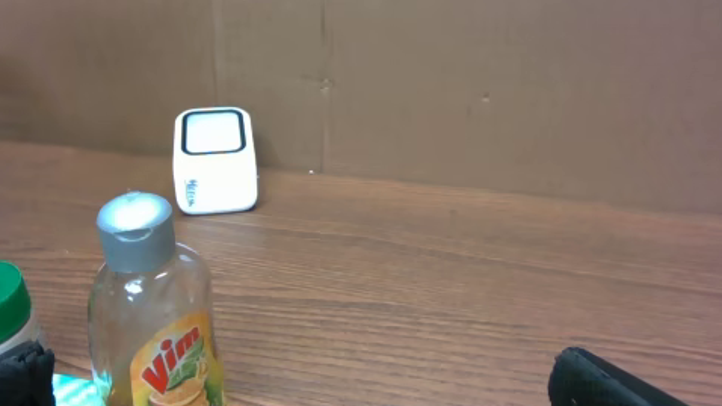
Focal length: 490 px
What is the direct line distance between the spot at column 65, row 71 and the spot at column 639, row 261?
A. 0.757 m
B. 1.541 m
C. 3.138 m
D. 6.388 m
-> A. 0.757 m
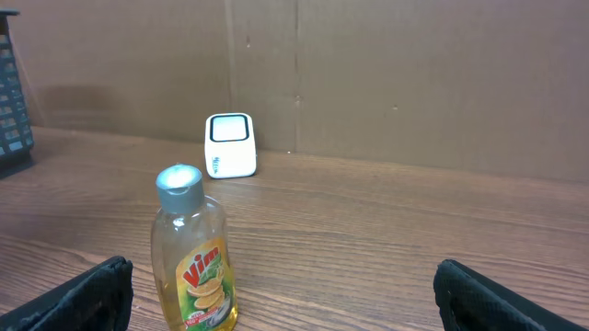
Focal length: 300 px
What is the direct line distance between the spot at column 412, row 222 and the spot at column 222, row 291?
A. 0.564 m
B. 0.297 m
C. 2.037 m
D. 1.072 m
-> B. 0.297 m
